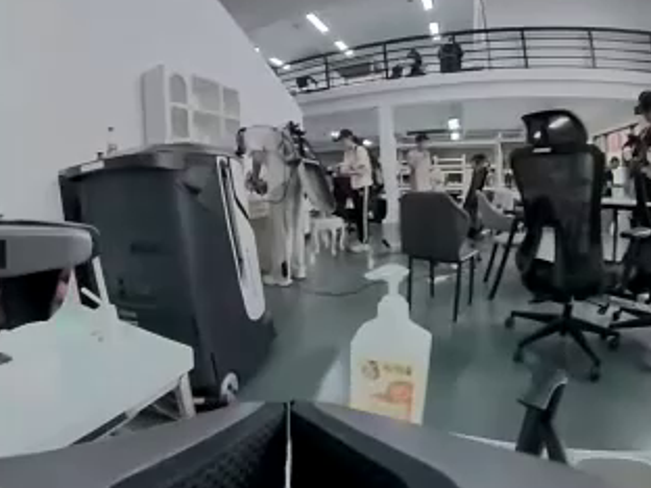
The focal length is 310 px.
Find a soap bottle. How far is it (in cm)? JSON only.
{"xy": [389, 349], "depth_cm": 36.5}
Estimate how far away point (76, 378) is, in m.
0.667
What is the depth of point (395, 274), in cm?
37.1
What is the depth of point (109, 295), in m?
1.124
